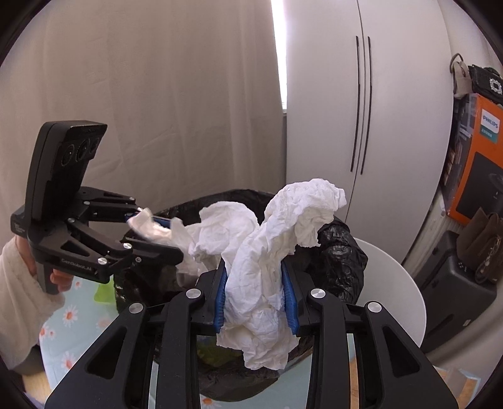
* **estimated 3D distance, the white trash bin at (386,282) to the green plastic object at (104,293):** 55.4 centimetres
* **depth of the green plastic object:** 28.8 centimetres
